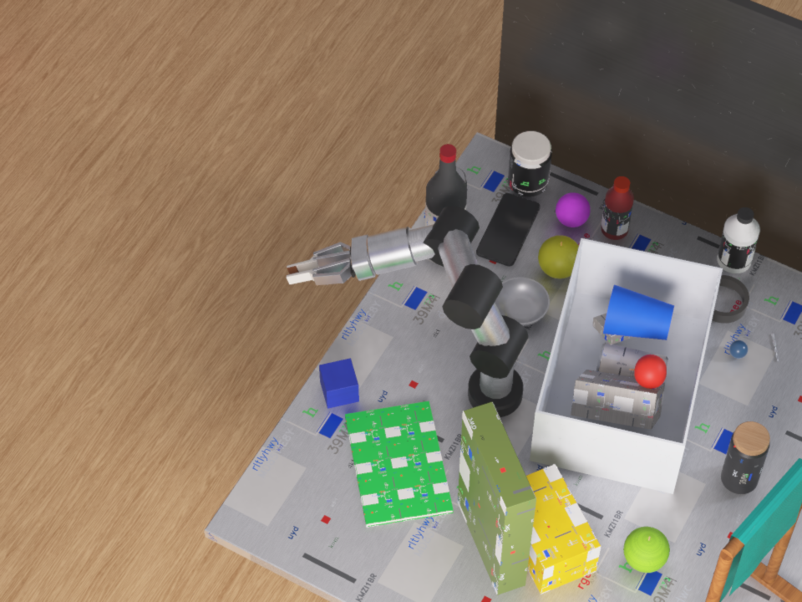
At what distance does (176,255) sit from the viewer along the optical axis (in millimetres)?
4534

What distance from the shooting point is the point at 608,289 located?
3651 millimetres

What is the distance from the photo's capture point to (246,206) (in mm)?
4613

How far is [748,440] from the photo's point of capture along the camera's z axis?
10.940 ft

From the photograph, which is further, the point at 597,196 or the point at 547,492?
the point at 597,196

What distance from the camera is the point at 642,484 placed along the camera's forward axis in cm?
344.9

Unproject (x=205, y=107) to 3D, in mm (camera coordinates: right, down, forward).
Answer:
(-478, -474, 4782)

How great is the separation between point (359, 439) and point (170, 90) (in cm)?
160.1

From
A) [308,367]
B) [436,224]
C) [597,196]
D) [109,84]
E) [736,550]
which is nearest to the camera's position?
[736,550]

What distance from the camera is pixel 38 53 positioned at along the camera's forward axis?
487.7 cm

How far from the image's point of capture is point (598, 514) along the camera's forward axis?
11.239 feet

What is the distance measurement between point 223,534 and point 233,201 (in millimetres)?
1381

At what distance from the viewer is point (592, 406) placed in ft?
11.259

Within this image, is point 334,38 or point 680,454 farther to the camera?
point 334,38

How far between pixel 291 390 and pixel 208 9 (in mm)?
1157

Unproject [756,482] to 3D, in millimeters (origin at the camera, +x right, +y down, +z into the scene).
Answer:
(625, 319, 3428)

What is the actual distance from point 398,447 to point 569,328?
41.1 centimetres

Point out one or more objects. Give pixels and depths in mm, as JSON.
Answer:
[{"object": "book", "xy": [398, 464], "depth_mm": 3468}, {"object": "box", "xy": [559, 534], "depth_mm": 3295}]
